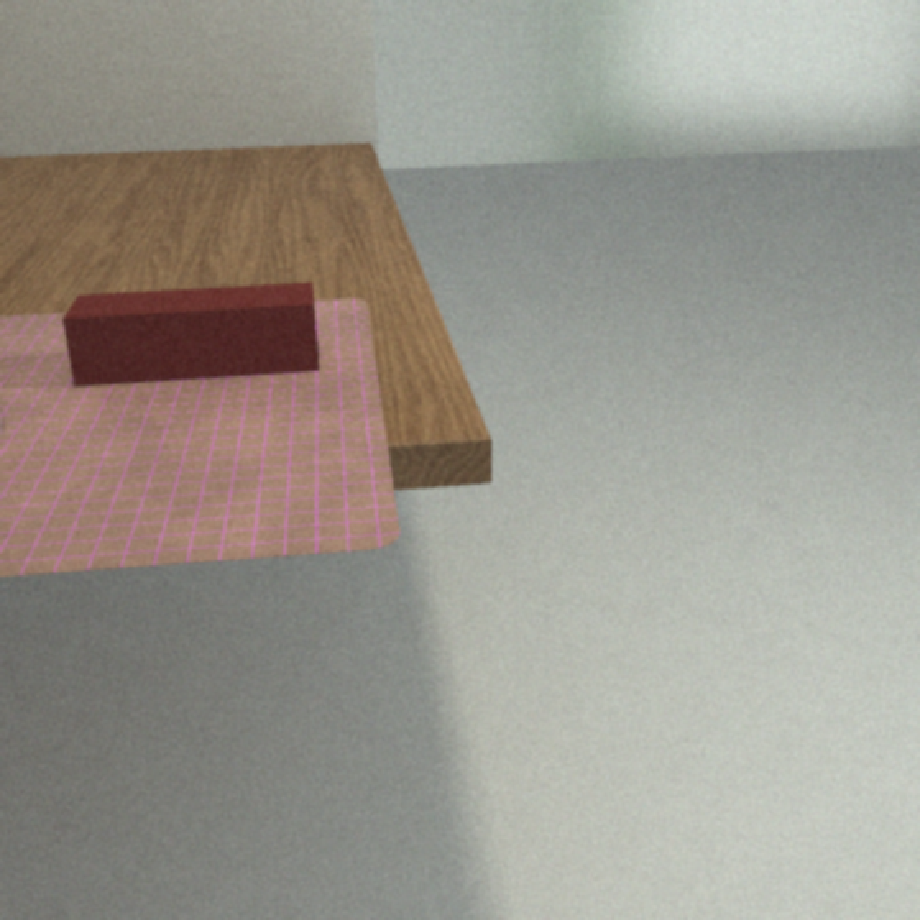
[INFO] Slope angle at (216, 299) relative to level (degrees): 0
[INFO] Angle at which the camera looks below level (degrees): 24
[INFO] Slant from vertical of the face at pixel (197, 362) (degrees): 0
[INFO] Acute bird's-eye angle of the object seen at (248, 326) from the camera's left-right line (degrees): 8
